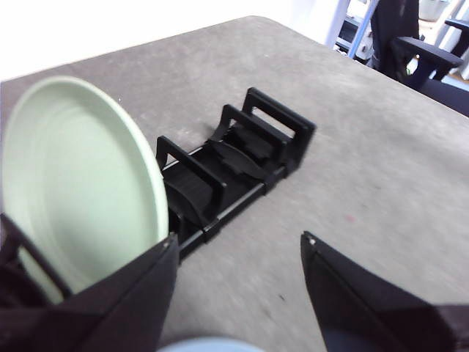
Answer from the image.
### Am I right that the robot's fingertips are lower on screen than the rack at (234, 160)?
yes

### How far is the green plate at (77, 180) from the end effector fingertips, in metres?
0.213

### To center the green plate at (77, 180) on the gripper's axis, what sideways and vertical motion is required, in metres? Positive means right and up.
[-0.138, -0.031]

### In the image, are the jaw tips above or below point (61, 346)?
above

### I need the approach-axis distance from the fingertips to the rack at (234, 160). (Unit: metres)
0.335

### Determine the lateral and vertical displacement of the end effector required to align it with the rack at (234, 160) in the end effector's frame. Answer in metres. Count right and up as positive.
[-0.008, -0.070]

